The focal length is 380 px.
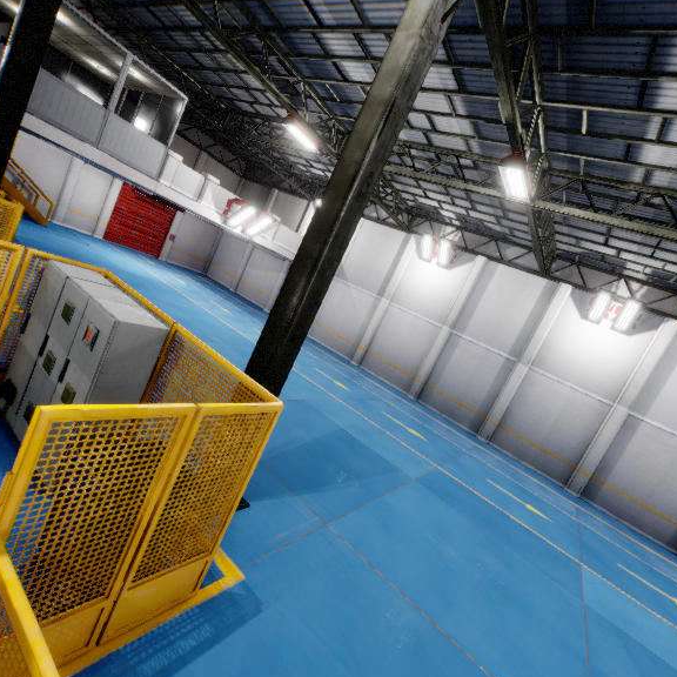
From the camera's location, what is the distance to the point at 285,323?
490 centimetres

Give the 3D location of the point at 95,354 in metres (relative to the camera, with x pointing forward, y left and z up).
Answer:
(4.11, 2.62, -0.18)

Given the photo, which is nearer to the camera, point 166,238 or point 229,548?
point 229,548

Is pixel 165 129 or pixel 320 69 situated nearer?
pixel 320 69

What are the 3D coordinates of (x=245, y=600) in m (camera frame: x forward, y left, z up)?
(4.08, 1.02, -2.87)

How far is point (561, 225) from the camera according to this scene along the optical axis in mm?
13805

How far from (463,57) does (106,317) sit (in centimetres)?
893

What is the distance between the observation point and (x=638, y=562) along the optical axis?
36.0 ft

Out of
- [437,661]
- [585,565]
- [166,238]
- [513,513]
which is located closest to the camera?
[437,661]

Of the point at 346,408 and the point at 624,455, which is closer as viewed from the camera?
the point at 346,408

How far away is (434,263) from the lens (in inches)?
793

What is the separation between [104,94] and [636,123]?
2466 centimetres

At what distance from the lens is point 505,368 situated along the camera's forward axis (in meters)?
17.5

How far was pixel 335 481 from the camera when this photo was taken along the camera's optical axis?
296 inches

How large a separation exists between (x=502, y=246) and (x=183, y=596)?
62.3 ft

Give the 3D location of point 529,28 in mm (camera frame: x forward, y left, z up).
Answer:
(6658, -3365, 5432)

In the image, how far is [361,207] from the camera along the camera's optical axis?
4.91 metres

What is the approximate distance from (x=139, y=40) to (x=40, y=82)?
259 inches

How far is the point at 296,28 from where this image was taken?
394 inches

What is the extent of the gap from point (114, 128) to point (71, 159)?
12.3m

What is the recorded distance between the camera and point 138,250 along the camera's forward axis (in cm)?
2614

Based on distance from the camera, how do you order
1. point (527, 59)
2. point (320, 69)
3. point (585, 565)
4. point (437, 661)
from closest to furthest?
point (437, 661)
point (527, 59)
point (585, 565)
point (320, 69)

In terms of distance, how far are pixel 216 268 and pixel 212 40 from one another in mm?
18136
